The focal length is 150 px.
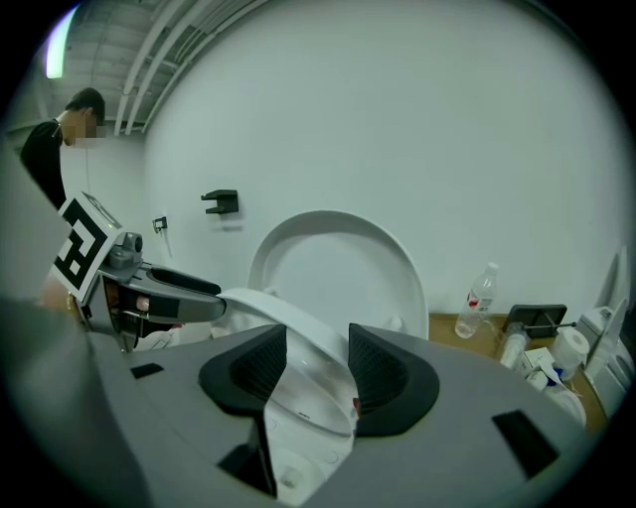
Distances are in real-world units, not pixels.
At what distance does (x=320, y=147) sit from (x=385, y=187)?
240 mm

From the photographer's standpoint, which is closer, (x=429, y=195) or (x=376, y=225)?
(x=376, y=225)

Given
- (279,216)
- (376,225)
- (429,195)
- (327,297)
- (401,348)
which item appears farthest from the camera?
(279,216)

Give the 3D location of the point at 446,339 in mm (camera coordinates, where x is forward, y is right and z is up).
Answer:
(298, 348, -237)

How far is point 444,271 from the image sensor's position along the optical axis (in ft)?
1.233

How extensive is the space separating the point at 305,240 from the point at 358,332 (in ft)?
0.666

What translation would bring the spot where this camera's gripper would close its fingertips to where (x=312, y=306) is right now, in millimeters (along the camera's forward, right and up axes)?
(170, -5, -49)

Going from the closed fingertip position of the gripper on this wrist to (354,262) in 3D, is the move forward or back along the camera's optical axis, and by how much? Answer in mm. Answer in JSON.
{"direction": "forward", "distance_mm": 129}

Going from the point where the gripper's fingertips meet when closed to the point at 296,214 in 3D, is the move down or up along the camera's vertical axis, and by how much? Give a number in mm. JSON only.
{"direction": "up", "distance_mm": 116}

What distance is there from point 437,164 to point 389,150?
0.143 meters

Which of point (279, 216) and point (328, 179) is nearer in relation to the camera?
point (328, 179)

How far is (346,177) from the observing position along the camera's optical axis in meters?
0.420

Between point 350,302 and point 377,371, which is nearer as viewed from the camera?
point 377,371

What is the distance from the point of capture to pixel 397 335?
78 millimetres

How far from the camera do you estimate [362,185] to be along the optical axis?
1.345 ft

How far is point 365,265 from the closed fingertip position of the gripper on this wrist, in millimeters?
149

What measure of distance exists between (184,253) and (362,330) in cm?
136.3

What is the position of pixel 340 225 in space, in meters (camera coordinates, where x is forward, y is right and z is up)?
(0.233, 0.035, 0.043)

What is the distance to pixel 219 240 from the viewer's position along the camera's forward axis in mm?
713

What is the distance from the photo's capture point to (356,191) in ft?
1.385

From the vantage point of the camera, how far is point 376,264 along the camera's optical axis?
0.219m

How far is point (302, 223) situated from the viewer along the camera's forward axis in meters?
0.255

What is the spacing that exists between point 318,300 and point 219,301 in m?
0.175

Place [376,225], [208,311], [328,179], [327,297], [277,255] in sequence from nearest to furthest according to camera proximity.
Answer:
1. [208,311]
2. [376,225]
3. [327,297]
4. [277,255]
5. [328,179]

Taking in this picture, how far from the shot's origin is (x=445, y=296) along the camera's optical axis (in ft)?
1.272

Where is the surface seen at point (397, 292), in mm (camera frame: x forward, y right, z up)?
(204, 118, -58)

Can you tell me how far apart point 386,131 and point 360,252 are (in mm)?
389
